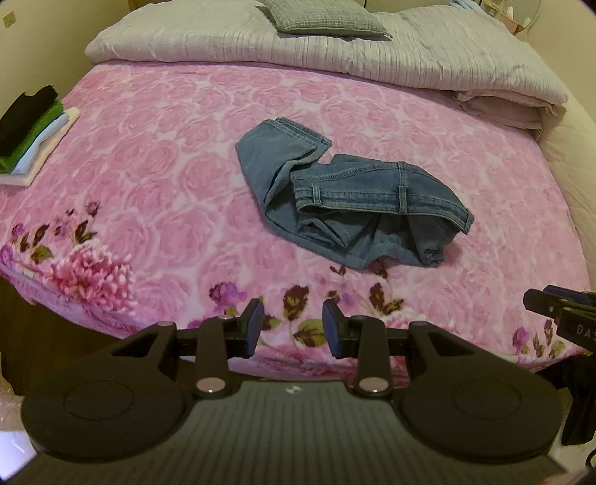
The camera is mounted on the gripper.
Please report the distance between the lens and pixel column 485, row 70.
61.8cm
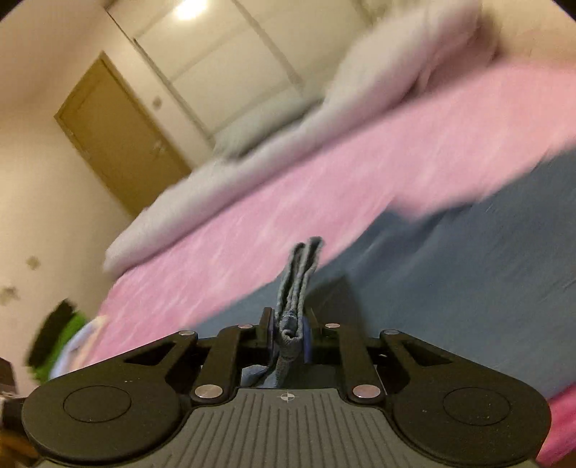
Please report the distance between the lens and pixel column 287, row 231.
45.3cm
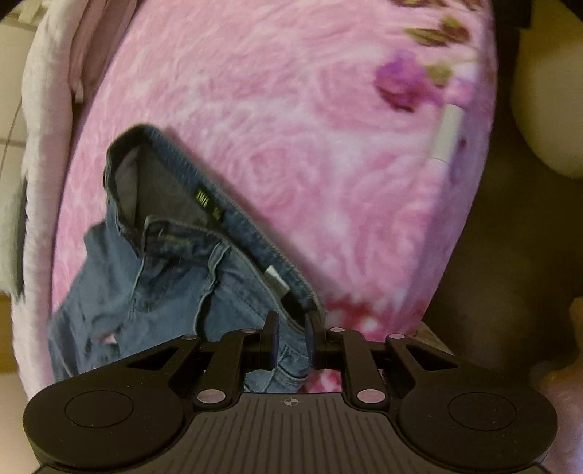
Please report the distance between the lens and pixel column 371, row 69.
20.1cm
